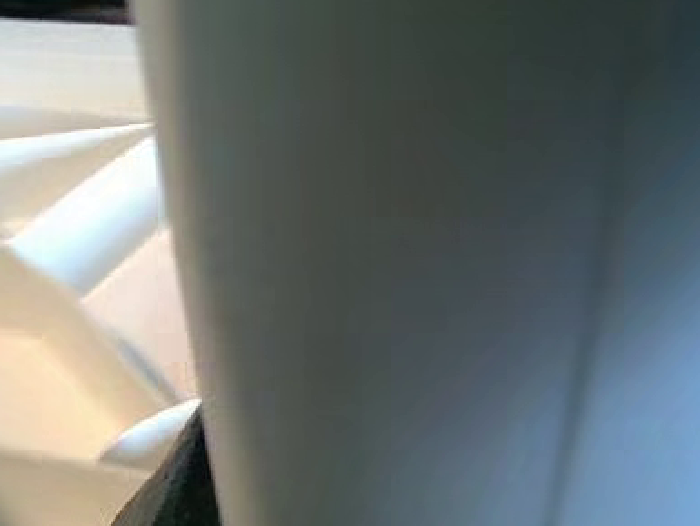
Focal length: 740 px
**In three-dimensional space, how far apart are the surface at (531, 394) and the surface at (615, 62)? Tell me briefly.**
~2.2 cm

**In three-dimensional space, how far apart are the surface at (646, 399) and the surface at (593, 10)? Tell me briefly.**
~2.6 cm

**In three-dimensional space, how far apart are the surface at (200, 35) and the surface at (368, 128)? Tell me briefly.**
~1.5 cm

